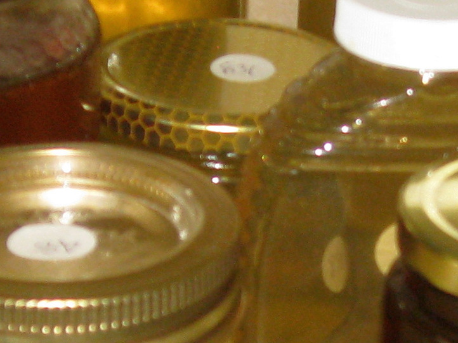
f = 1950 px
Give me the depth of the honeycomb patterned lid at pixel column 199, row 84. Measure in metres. 0.583 m
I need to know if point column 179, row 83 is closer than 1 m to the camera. yes
